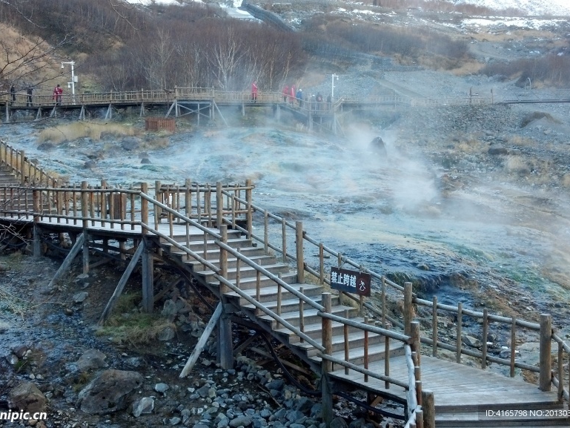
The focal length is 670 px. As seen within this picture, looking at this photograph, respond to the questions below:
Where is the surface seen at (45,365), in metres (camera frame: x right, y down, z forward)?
(-4.09, 2.58, 11.32)

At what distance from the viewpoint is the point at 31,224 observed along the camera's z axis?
51.5 ft

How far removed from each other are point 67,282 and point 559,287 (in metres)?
12.6

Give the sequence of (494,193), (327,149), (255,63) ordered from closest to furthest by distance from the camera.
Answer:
(494,193) → (327,149) → (255,63)

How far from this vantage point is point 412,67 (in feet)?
234

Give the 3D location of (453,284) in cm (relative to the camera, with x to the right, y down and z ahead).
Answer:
(441, 184, 1756)

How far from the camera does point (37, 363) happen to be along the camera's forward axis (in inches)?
445

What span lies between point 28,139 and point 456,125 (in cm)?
2580

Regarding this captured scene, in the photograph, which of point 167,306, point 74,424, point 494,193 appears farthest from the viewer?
point 494,193

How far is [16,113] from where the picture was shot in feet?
131

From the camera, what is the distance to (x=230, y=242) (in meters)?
13.2

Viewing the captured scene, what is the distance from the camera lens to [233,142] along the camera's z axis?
110 feet

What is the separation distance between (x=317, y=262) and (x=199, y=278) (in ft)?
19.0

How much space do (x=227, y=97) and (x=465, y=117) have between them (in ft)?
52.6

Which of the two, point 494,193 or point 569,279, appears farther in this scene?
point 494,193

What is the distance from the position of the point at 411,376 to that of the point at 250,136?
2748 centimetres

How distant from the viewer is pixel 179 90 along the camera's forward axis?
42.9 m

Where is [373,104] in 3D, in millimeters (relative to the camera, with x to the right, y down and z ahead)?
(6245, -7713, 47093)

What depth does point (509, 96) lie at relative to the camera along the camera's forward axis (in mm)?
53453

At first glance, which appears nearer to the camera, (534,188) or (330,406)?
(330,406)

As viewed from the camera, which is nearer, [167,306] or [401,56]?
[167,306]

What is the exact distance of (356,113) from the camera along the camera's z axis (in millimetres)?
46375

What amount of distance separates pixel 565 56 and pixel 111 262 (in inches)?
2607
